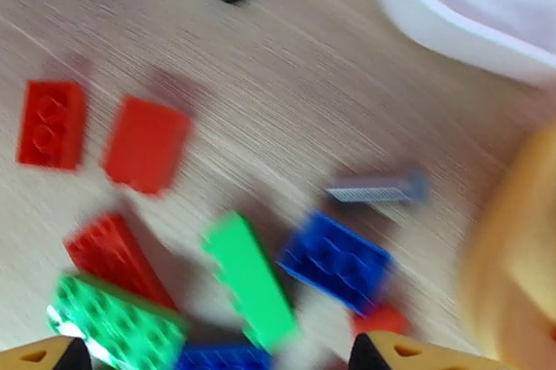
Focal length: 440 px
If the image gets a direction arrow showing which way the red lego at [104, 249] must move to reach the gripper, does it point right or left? right
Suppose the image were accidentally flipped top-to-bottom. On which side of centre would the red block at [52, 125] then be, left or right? left
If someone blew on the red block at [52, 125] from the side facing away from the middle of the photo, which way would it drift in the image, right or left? right
